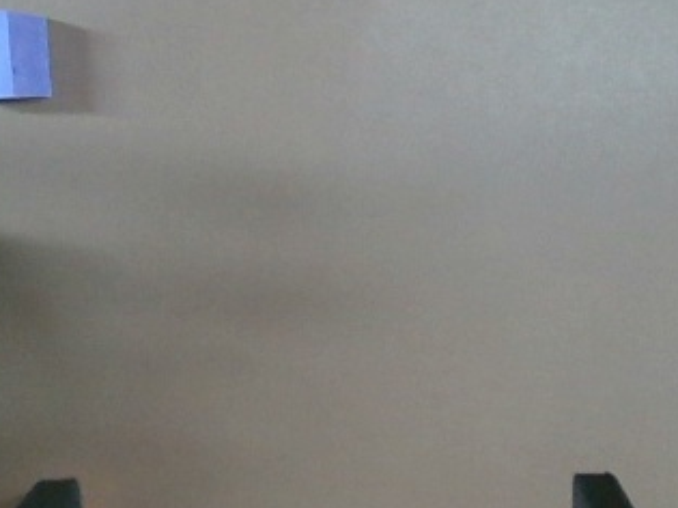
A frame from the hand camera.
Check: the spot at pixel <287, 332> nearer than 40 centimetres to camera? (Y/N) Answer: N
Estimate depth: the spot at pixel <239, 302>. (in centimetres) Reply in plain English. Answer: The camera sees the spot at pixel <239, 302> at a depth of 65.1 centimetres.
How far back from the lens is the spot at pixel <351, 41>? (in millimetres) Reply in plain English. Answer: Relative to the camera, the spot at pixel <351, 41> sits at a depth of 601 millimetres.
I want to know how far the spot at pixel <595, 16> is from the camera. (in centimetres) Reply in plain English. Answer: Looking through the camera, the spot at pixel <595, 16> is about 57.8 centimetres away.
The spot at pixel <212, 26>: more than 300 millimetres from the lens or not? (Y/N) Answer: Y
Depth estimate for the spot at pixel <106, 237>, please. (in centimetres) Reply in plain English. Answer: In this image, the depth of the spot at pixel <106, 237> is roughly 65.2 centimetres.
